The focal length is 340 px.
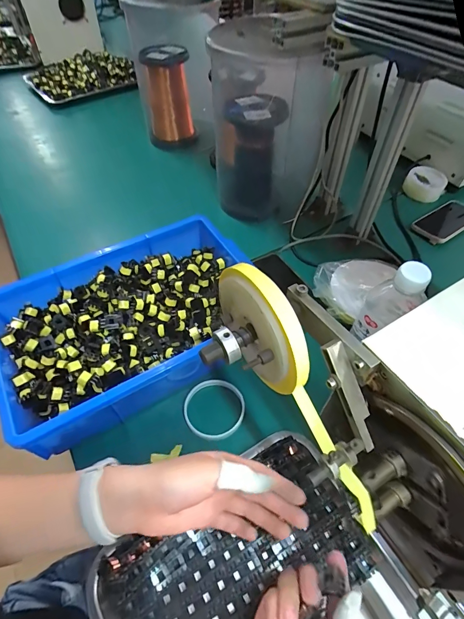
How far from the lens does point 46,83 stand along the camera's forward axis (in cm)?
117.0

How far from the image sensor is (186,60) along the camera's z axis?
780 mm

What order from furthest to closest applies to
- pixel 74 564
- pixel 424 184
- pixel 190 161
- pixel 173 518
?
pixel 190 161
pixel 424 184
pixel 74 564
pixel 173 518

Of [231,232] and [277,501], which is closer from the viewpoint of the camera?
[277,501]

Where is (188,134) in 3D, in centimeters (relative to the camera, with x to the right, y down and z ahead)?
(-11.3, -45.8, 88.7)

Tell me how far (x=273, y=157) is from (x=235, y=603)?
2.167 ft

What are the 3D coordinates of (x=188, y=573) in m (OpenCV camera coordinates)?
(-0.046, 0.278, 0.356)

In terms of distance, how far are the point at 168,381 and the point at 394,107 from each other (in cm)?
50.8

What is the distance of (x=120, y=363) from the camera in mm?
439

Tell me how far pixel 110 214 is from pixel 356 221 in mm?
874

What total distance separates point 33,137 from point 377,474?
1276mm

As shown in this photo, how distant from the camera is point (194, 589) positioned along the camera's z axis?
35.0 cm

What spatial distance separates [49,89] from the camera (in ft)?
3.997

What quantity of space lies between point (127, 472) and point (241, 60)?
72.7cm

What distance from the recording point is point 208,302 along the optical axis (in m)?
0.510

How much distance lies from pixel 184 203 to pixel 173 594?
1063 mm

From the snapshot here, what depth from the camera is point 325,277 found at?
58.2 cm

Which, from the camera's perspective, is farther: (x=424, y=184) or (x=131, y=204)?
(x=131, y=204)

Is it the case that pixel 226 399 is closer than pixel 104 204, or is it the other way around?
pixel 226 399

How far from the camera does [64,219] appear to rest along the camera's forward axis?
4.040ft

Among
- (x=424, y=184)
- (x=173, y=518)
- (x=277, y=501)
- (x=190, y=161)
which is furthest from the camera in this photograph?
(x=190, y=161)

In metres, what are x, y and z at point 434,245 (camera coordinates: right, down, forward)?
(0.401, -0.127, 0.672)

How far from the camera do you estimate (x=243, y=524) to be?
0.336 meters
